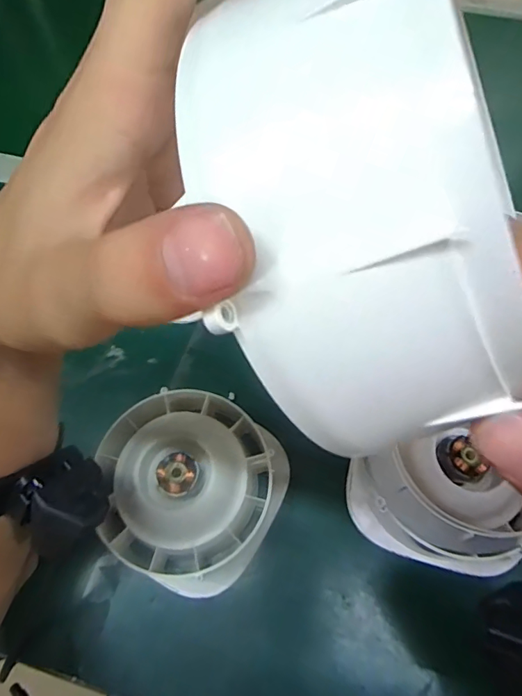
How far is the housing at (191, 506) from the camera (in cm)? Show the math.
Edge pixels: (231, 400), (135, 570)
Actual size: about 14.4 cm
Size in pixels = sqrt((231 - 135)^2 + (570 - 400)^2) = 195 px
Focal length: about 470 px
Distance = focal length * actual size / size in pixels = 470 * 14.4 / 195 = 34.7 cm
